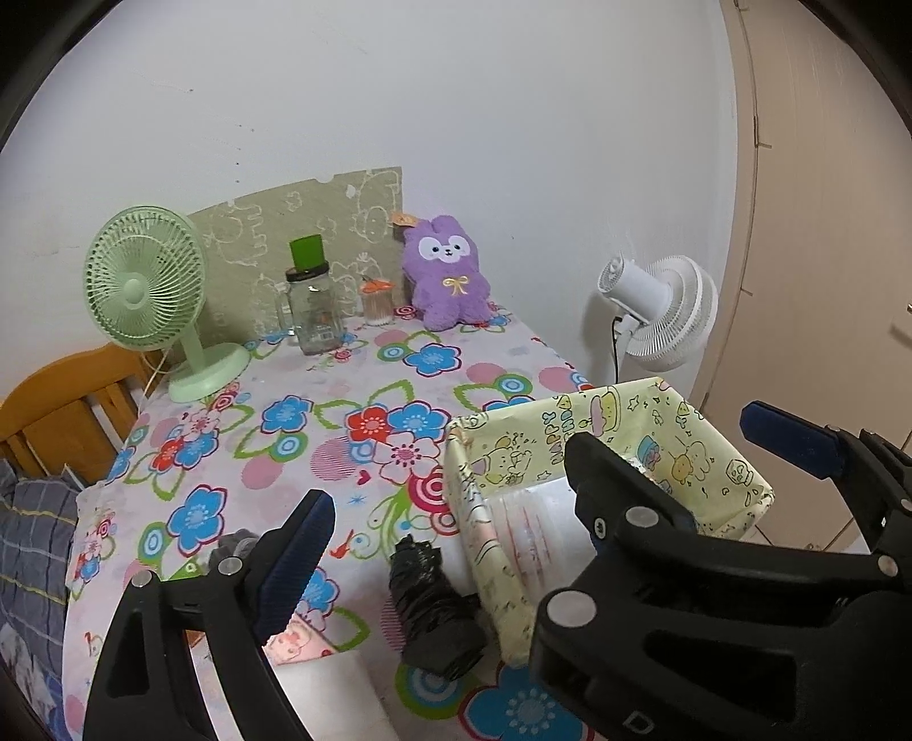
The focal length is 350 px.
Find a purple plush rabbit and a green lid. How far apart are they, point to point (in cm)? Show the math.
Purple plush rabbit: at (438, 258), depth ≈ 56.5 cm
Green lid: at (308, 248), depth ≈ 45.9 cm
Difference in the image plane ≈ 19.2 cm
Depth difference = 56.5 − 45.9 = 10.6 cm
Total distance = √(difference in the image plane² + depth difference²) = √(19.2² + 10.6²) = 21.9 cm
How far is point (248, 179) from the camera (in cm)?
45.3
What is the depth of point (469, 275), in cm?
57.9
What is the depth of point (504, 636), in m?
0.152
